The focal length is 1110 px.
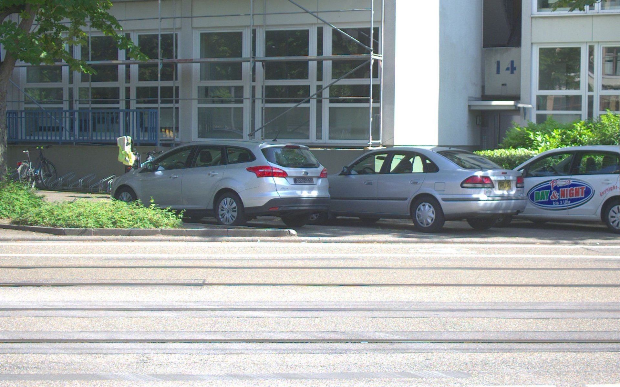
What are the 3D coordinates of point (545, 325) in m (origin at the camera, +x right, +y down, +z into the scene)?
(2.00, 1.14, 9.33)

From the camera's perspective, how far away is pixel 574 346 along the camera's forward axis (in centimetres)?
827

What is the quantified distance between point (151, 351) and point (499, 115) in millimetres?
26374

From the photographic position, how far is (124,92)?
34.2 m

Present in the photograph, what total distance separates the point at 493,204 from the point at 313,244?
318cm

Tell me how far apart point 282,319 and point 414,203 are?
937 centimetres

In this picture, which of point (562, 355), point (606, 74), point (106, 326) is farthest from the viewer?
point (606, 74)

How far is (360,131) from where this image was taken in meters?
26.9

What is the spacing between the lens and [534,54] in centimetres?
3188

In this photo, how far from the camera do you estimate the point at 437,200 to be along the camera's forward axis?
59.8ft

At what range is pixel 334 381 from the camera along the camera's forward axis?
7.19 m

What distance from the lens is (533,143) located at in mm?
29215

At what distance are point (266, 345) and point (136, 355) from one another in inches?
38.4

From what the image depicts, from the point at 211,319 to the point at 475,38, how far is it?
2352cm

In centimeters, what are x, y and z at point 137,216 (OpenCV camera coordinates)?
(-266, 42, 1727)

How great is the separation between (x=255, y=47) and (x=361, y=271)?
15.8 m

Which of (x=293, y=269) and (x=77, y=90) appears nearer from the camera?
(x=293, y=269)

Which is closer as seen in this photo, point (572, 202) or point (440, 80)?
point (572, 202)

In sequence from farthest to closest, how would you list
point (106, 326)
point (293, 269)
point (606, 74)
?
1. point (606, 74)
2. point (293, 269)
3. point (106, 326)

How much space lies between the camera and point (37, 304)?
10036 mm

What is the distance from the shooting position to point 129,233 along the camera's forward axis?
1660cm

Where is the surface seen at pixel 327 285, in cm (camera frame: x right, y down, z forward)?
(20, 100, 1156)
